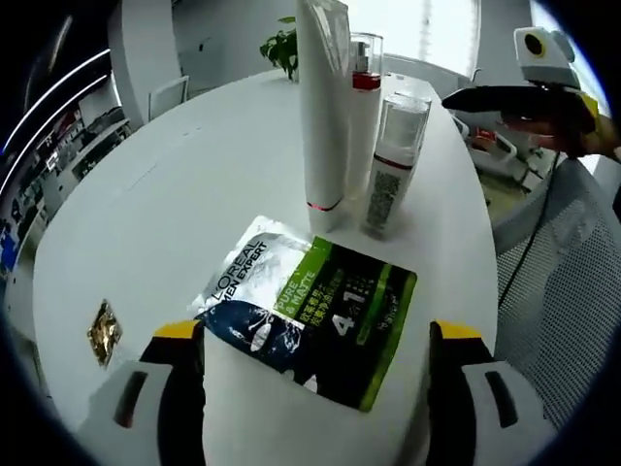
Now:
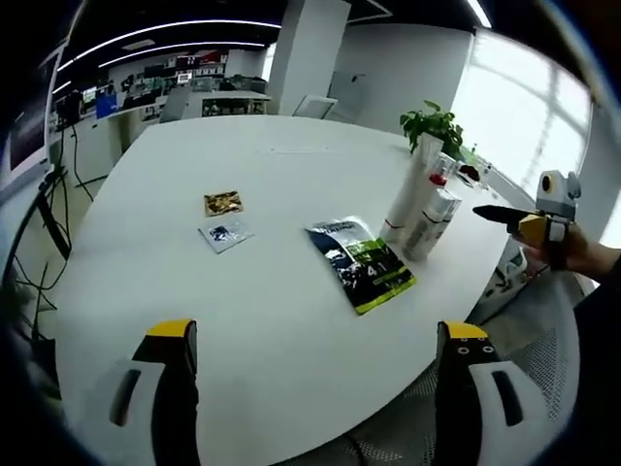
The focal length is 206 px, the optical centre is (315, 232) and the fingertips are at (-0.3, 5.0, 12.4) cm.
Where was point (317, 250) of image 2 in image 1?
[233, 350]
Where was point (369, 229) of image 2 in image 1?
[291, 232]
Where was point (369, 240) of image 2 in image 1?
[303, 254]
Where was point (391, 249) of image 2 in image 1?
[347, 248]
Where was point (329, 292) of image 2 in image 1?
[295, 409]
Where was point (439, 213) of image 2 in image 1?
[410, 145]
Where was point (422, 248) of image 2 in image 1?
[397, 213]
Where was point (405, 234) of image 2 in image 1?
[353, 204]
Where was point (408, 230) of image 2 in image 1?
[356, 197]
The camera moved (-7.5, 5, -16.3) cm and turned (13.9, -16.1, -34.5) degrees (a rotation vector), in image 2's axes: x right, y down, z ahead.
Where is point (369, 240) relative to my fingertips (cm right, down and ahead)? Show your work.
Same point in image 1: (303, 254)
Lens distortion: small
Without the rotation = (303, 254) rotated by (-13.9, 16.1, 34.5) degrees = (332, 311)
Parallax in y = 311 - 240 = 71 px
Pixels from centre = 311 - 232 = 79 px
Depth = (focal length × move down - pixels from centre × move ahead) / parallax = (206 × 5 - 79 × (-16.3)) / 71 = (1030 - (-1287.7)) / 71 = 2317.7 / 71 = 32.6 cm
Right of the camera ≈ 8.8 cm
Down from the camera ≈ 1.3 cm
Offset = (right, down, depth) - fingertips = (8.8, 1.3, 32.6) - (-0.3, 5.0, 12.4) = (9.1, -3.7, 20.2) cm
Between the fingers? no
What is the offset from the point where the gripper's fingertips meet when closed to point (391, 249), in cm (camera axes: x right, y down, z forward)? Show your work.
Same point in image 1: (347, 248)
Lens distortion: small
Without the rotation = (347, 248) rotated by (-13.9, 16.1, 34.5) degrees = (378, 338)
Parallax in y = 338 - 249 = 89 px
Pixels from centre = 338 - 232 = 106 px
Depth = (focal length × move down - pixels from centre × move ahead) / parallax = (206 × 5 - 106 × (-16.3)) / 89 = (1030 - (-1727.8)) / 89 = 2757.8 / 89 = 31.0 cm
Right of the camera ≈ 12.1 cm
Down from the camera ≈ 2.8 cm
Offset = (right, down, depth) - fingertips = (12.1, 2.8, 31.0) - (-0.3, 5.0, 12.4) = (12.4, -2.2, 18.6) cm
Between the fingers? no
